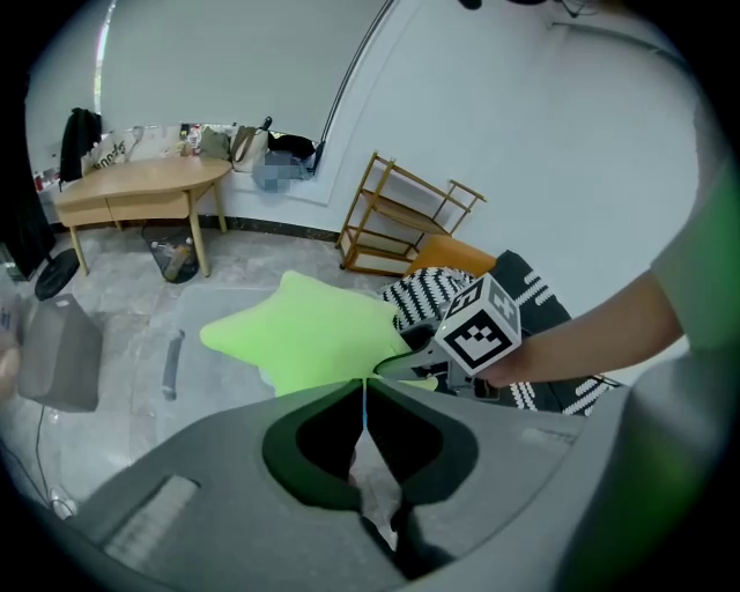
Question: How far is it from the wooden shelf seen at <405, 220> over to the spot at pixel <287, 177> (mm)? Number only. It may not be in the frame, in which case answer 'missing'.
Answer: 704

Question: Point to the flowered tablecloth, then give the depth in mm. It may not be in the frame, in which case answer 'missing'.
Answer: missing

